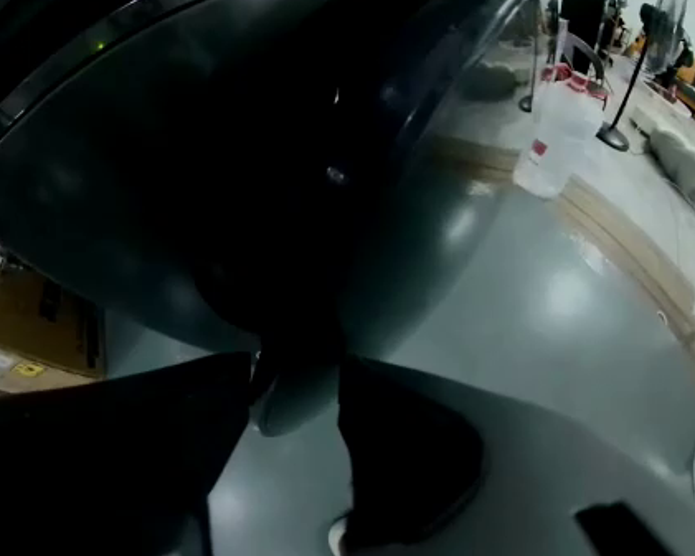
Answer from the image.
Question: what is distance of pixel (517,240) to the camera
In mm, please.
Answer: Maybe 805mm.

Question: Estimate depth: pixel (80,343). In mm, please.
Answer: The camera is 576mm from pixel (80,343).

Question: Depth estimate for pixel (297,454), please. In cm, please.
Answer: That's 58.1cm.

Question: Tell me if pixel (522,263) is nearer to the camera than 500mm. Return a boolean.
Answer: False

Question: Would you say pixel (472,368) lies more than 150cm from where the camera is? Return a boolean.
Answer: False

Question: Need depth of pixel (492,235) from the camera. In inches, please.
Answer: I'd estimate 31.8in.

